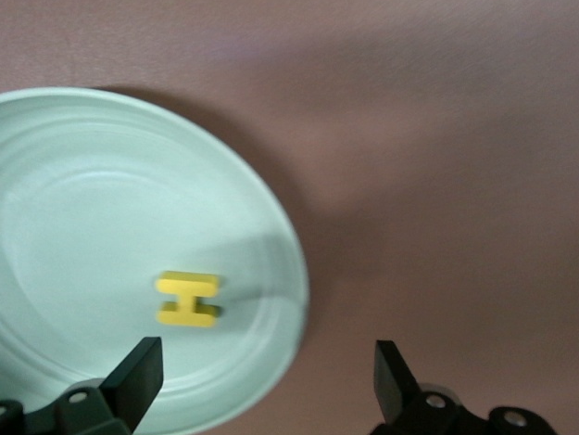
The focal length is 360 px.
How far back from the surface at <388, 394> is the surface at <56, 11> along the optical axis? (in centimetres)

2.9

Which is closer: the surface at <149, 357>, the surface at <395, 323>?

surface at <149, 357>

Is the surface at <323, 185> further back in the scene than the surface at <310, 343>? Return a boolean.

false

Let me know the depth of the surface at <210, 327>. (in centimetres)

21.1

